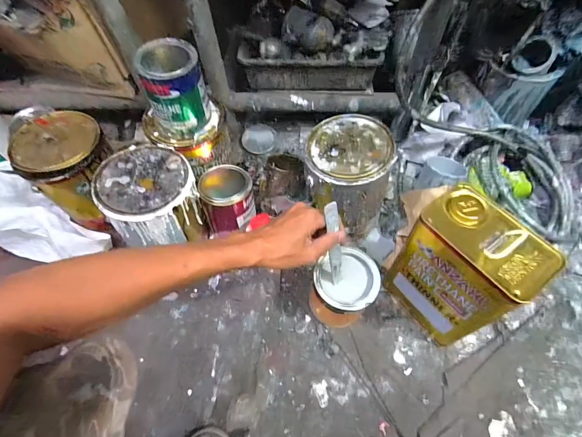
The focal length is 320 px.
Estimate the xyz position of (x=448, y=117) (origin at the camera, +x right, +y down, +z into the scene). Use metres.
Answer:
(0.357, -0.230, 0.733)

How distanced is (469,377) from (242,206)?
0.523 meters

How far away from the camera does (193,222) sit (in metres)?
0.624

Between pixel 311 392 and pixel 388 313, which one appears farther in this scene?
pixel 388 313

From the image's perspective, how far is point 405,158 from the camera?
79.1 centimetres

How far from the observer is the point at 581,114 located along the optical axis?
0.777 m

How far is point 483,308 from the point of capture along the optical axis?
17.37 inches

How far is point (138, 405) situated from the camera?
56.9 centimetres

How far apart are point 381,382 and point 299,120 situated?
2.195 feet

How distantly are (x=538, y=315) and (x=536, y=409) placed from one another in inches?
6.59

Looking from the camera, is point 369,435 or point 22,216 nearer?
point 369,435

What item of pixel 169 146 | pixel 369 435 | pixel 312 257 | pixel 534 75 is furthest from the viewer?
pixel 534 75

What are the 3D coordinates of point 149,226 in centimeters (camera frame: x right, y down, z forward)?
(-23.6, 1.4, 53.9)

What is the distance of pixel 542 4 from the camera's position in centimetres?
62.7

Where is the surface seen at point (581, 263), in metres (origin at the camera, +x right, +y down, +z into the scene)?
(0.618, 0.095, 0.689)

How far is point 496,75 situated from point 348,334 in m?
0.650

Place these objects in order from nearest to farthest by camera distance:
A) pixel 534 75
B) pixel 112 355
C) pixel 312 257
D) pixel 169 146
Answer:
pixel 112 355 < pixel 312 257 < pixel 169 146 < pixel 534 75

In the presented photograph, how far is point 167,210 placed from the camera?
53.8 cm

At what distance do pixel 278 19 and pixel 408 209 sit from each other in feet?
1.787

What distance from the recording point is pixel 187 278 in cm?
33.4

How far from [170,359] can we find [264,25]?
780mm

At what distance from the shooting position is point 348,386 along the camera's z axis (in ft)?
1.906

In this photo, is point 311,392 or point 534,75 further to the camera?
point 534,75
